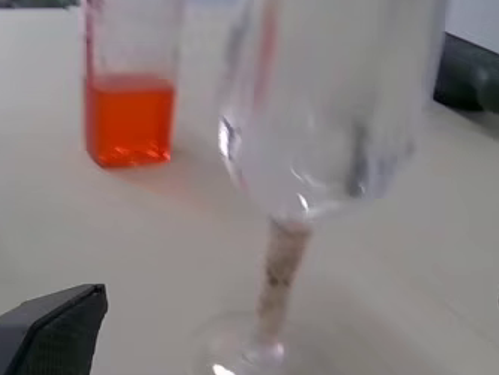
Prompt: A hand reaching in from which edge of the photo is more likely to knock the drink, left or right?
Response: left

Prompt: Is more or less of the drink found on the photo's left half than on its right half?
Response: more

